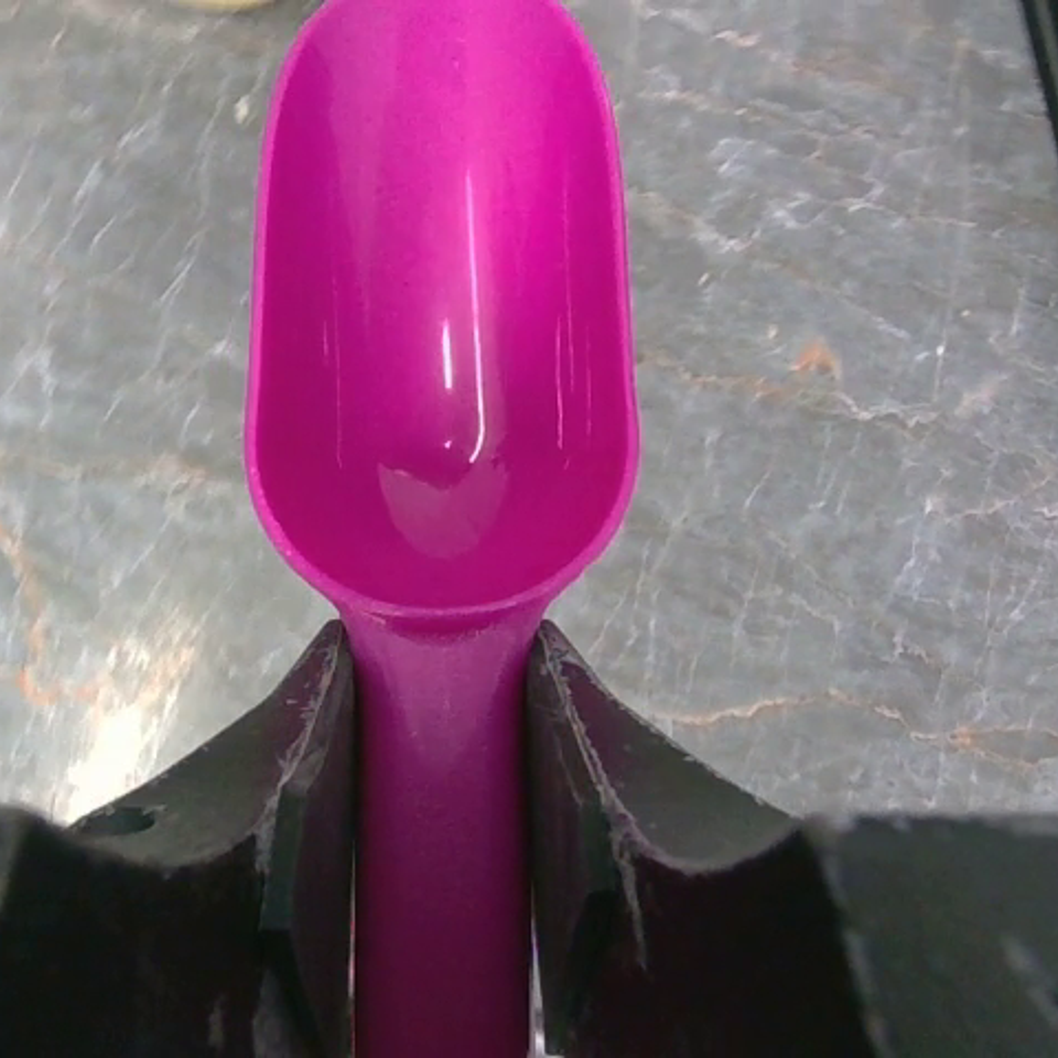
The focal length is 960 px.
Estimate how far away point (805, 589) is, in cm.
36.2
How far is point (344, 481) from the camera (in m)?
0.15
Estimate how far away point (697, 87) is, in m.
0.31
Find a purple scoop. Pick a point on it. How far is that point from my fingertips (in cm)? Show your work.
Where the fingertips would meet: pixel (445, 639), depth ≈ 15.0 cm
Purple scoop: pixel (444, 364), depth ≈ 16.1 cm
Forward = object depth − fingertip depth = 16.1 − 15.0 = 1.1 cm
Right of the fingertips ≈ 0.0 cm
Down from the fingertips ≈ -4.5 cm
Distance = √(forward² + right² + down²) = √(1.1² + 0.0² + (-4.5)²) = 4.6 cm
